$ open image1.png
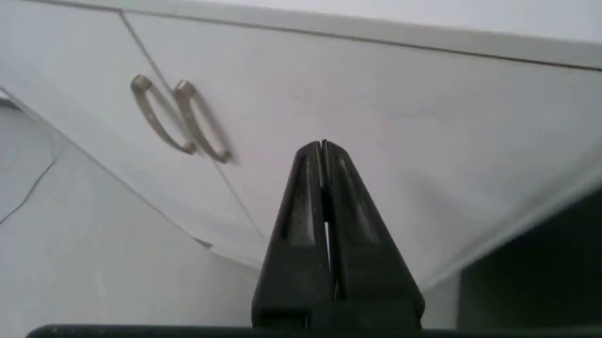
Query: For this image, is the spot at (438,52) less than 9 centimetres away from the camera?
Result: No
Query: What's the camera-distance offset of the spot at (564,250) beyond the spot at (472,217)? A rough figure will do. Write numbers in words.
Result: Eighteen centimetres
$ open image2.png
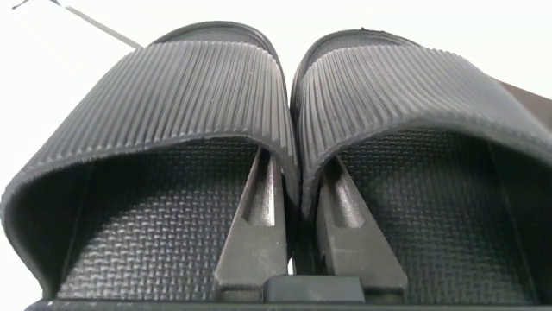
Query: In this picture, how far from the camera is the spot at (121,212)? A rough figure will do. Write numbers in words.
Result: Nine centimetres
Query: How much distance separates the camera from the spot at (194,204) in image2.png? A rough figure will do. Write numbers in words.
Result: Ten centimetres
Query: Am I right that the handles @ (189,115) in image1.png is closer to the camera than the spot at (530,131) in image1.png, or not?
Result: No
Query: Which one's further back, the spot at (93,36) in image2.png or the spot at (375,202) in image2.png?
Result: The spot at (93,36) in image2.png
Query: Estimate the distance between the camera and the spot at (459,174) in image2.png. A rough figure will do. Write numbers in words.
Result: Ten centimetres
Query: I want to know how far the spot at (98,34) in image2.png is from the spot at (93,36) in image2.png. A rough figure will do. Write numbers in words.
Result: Three centimetres
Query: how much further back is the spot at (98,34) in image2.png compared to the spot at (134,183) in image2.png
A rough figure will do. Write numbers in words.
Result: One hundred fifty-one centimetres
